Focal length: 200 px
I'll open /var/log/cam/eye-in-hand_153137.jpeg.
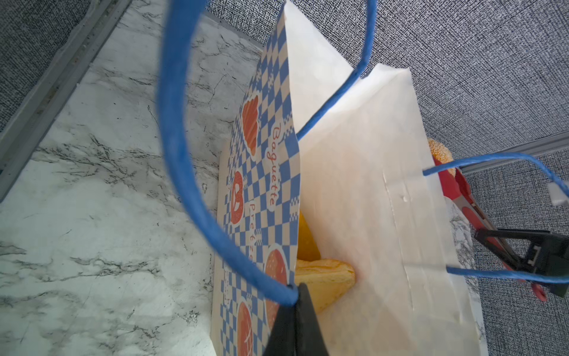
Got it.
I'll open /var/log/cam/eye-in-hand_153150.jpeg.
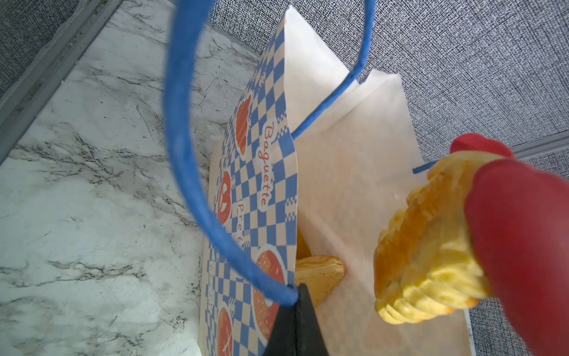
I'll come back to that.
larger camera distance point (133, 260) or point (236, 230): point (133, 260)
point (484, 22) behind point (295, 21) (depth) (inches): 10.6
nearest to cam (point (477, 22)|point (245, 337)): point (245, 337)
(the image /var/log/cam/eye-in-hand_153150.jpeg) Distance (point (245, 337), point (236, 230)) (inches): 2.2
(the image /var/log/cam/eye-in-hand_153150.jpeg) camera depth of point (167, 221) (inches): 11.7
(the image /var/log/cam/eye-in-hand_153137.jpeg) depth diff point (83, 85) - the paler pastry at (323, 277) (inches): 3.0
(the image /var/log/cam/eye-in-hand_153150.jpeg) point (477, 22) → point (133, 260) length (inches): 28.6
